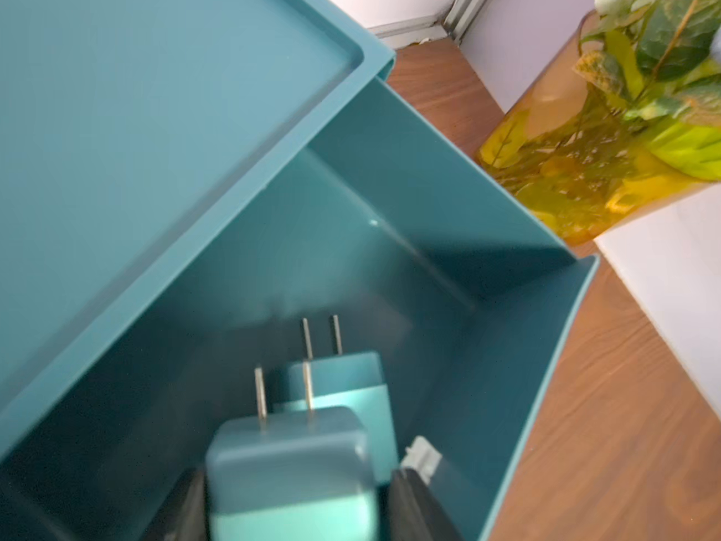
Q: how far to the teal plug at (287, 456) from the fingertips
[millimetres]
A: 18
